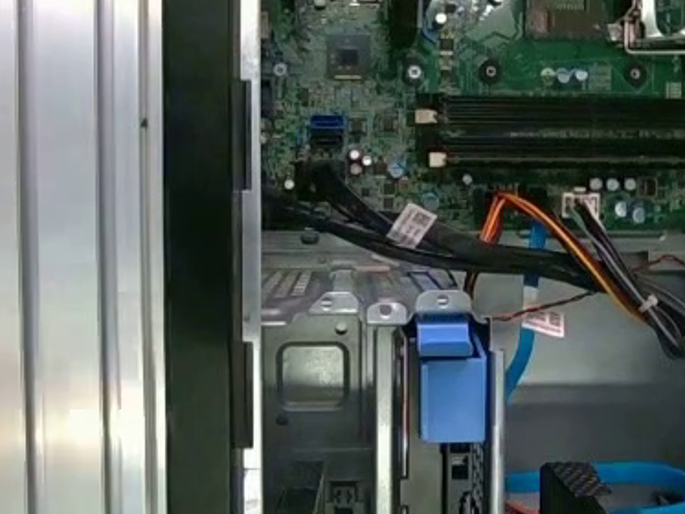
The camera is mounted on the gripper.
Question: the depth at the spot at (109,156)? Round it.
Answer: 38 centimeters

Question: depth from camera for the spot at (461,481)
Round it.
Answer: 24 centimeters

Question: Next: the spot at (623,454) or the spot at (371,250), which is closer to the camera?
Answer: The spot at (371,250)

Question: From where this photo was taken, how far away is the spot at (362,149)? Round it.
Answer: 36 centimeters

Question: How far do you reckon the spot at (26,250) is from the spot at (586,437)? Round it.
Answer: 31 centimeters

Question: Camera-to-spot at (26,250) range? Round it.
Answer: 39 centimeters

Question: How far does the spot at (362,149) sit from the spot at (371,250)? Round it.
Answer: 7 centimeters

